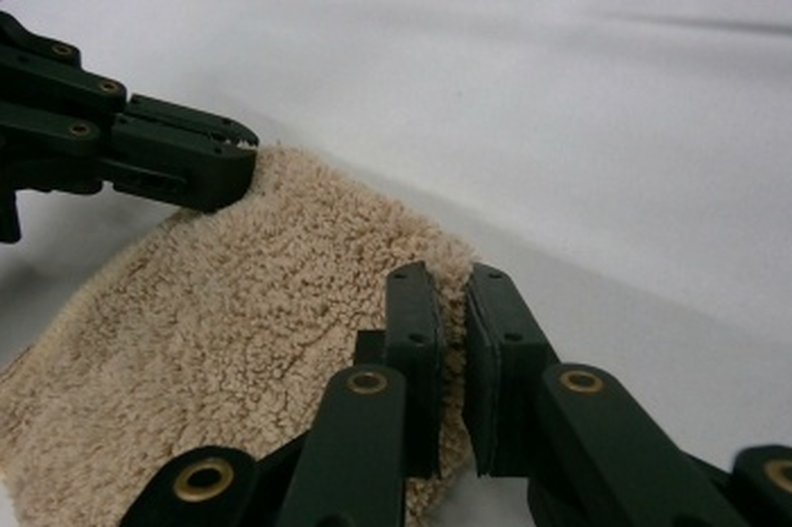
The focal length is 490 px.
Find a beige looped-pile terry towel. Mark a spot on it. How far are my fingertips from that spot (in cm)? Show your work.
Where the fingertips would meet: at (438, 299), depth ≈ 11.2 cm
Beige looped-pile terry towel: at (186, 356), depth ≈ 12.4 cm
Forward = object depth - fingertip depth = 12.4 - 11.2 = 1.2 cm
Right of the fingertips ≈ -6.3 cm
Down from the fingertips ≈ 1.5 cm
Distance = √(forward² + right² + down²) = √(1.2² + (-6.3)² + 1.5²) = 6.6 cm
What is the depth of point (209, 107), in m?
0.215
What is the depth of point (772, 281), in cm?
10.2
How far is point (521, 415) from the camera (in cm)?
7.6
